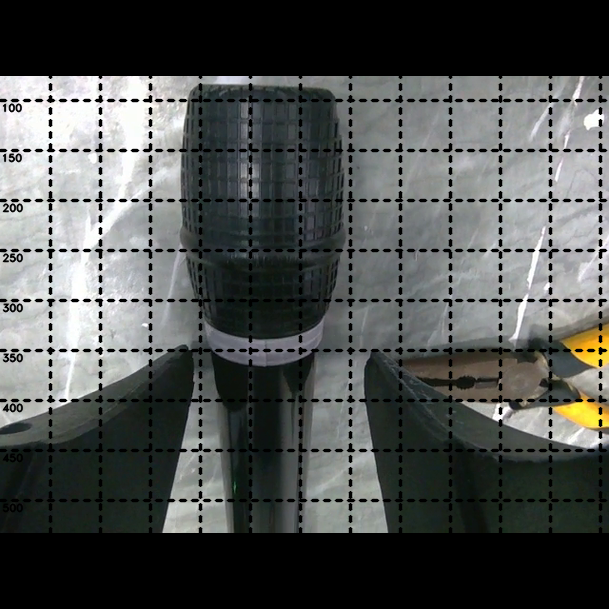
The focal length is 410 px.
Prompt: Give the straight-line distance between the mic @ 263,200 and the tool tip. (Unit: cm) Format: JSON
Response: {"answer_cm": 6.8}

